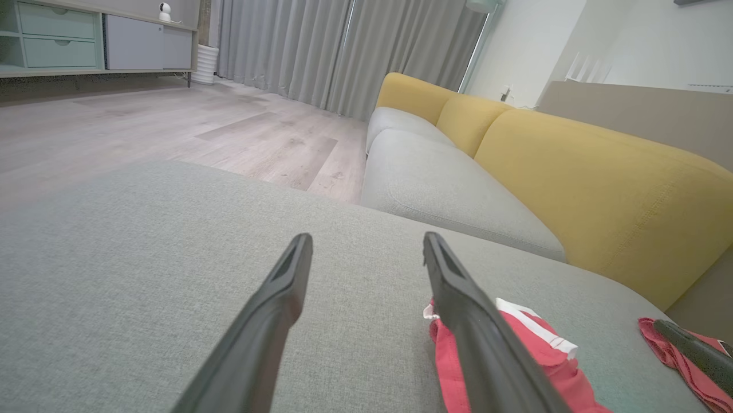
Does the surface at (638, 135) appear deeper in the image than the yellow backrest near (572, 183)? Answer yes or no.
yes
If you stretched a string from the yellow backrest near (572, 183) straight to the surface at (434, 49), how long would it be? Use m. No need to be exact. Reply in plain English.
I get 3.1 meters.
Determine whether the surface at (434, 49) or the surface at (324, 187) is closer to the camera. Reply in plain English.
The surface at (324, 187), it seems.
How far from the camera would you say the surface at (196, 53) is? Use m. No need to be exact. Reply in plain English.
2.4 meters or so.
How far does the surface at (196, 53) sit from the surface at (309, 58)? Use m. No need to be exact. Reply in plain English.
Around 1.3 meters, point to point.
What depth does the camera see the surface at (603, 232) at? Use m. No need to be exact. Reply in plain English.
Estimated at 0.7 meters.
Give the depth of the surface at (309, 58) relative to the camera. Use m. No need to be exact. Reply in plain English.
The surface at (309, 58) sits about 3.4 meters away.
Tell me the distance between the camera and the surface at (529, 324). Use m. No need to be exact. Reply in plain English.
It's 0.3 meters away.
